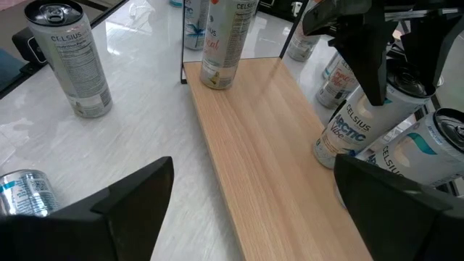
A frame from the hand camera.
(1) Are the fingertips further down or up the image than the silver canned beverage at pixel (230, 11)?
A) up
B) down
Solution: B
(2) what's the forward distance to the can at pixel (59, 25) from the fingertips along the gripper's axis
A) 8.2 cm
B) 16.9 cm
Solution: B
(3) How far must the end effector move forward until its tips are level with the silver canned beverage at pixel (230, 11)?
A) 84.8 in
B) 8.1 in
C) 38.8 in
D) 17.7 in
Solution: B
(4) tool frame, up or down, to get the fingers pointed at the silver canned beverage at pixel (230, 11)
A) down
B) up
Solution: B
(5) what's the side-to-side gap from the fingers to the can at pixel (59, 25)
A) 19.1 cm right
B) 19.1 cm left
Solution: B
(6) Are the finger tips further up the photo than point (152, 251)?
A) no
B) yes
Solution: B
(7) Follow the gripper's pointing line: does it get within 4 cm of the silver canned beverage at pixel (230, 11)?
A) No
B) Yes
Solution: A
